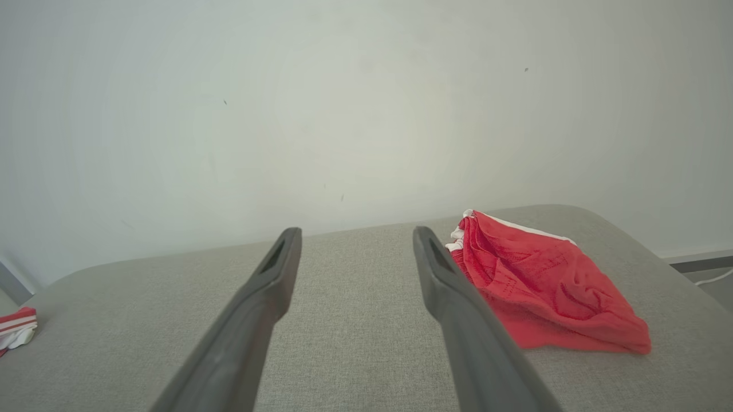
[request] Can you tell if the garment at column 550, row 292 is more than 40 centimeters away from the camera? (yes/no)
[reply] no
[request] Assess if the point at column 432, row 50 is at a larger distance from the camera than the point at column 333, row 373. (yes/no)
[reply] yes
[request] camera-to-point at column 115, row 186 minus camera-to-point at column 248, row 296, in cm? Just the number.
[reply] 55.6
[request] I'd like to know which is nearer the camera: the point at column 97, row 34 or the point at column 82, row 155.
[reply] point at column 97, row 34
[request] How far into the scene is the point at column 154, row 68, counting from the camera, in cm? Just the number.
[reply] 51.3
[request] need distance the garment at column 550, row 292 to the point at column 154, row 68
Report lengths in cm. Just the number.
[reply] 70.5
